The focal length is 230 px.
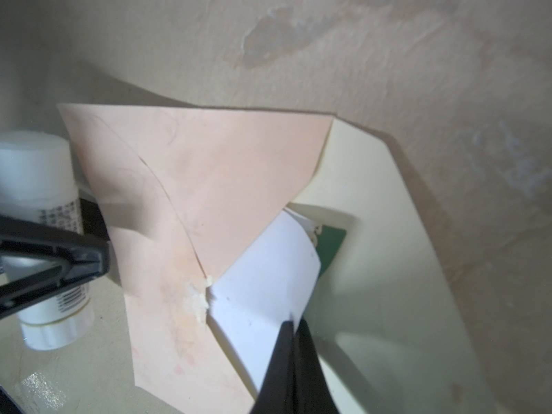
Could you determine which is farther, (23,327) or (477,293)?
(23,327)

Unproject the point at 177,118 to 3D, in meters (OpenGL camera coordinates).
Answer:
(-0.040, 0.034, -0.099)

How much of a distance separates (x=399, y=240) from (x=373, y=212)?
1.2cm

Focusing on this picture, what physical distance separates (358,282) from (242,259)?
1.84 inches

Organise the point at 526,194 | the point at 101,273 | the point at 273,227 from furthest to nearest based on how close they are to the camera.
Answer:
the point at 101,273 > the point at 273,227 > the point at 526,194

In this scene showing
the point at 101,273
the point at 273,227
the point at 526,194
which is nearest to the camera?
the point at 526,194

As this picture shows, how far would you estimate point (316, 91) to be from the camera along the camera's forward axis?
0.243 ft

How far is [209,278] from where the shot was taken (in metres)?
0.110

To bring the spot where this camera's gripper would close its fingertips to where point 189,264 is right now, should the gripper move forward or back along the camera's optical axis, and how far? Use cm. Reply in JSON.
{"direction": "forward", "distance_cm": 1.9}

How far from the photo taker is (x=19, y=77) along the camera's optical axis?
0.465 ft

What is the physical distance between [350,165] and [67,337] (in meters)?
0.152

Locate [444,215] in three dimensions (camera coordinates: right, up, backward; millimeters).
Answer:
(50, -2, -66)

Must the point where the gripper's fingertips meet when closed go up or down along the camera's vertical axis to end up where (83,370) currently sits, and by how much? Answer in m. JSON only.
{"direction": "down", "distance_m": 0.068}

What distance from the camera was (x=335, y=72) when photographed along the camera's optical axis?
0.070 metres

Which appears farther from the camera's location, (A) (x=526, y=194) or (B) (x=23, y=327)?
(B) (x=23, y=327)

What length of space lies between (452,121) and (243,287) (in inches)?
3.66

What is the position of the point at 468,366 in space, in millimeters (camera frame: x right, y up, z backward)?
(63, -49, -72)

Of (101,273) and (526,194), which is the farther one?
(101,273)

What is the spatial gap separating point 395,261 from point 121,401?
21.3 cm

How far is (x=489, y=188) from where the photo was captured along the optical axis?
6.0cm

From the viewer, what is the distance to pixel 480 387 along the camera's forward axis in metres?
0.072

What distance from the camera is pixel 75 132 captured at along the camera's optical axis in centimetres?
12.8

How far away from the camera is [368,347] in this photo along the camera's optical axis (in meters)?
0.085

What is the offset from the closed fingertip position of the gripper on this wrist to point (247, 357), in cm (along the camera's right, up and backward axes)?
(-1.9, -1.6, -1.5)

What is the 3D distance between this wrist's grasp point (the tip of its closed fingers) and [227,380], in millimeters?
51

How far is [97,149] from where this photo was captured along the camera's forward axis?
4.84 inches

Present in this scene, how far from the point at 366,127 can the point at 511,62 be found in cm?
3.6
